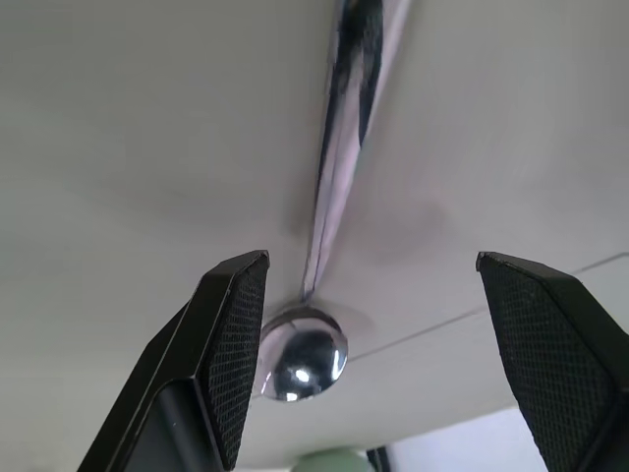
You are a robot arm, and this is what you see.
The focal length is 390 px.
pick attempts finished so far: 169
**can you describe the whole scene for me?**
a shiny metal spoon is lying on a pale, smooth surface with a thin dark line running across it. two black gripper fingers with textured pads come in from the bottom corners, on either side of the spoon's rounded end. part of a pale green object shows at the bottom edge.

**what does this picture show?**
a close-up from a gripper camera, with two black fingers open around the round end of a silver spoon on a light surface.

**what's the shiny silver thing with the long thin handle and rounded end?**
it looks like a metal spoon.

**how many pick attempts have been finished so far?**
169 pick attempts

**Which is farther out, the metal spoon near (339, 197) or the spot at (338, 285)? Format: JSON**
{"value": "spot at (338, 285)"}

